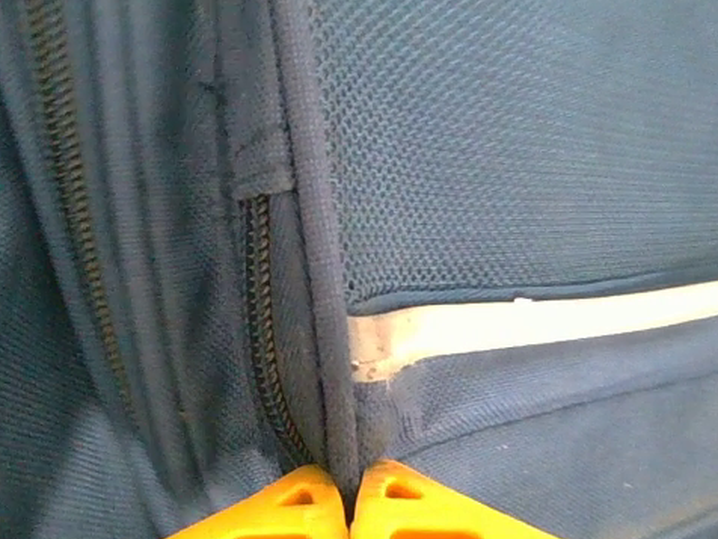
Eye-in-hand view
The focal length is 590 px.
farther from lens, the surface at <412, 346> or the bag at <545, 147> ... The bag at <545, 147>
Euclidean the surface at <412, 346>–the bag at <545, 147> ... 5.3 centimetres
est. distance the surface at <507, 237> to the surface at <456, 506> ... 5.7 centimetres
